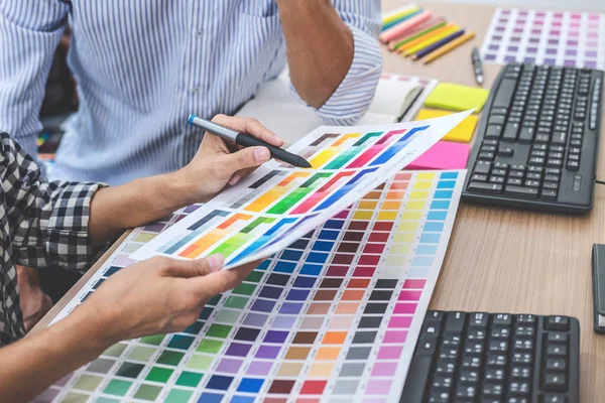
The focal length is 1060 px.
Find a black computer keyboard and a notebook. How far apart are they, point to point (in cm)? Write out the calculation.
Black computer keyboard: at (538, 140), depth ≈ 116.6 cm
Notebook: at (307, 118), depth ≈ 127.8 cm
Offset in the image plane ≈ 25.8 cm
Depth offset = 127.8 − 116.6 = 11.2 cm
Distance = √(offset in the image plane² + depth offset²) = √(25.8² + 11.2²) = 28.1 cm
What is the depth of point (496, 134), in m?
1.186
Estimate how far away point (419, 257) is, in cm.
101.4
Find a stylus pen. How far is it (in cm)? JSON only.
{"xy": [248, 141], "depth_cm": 108.5}
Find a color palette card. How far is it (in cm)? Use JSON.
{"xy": [297, 192], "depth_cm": 101.8}
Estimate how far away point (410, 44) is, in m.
1.517
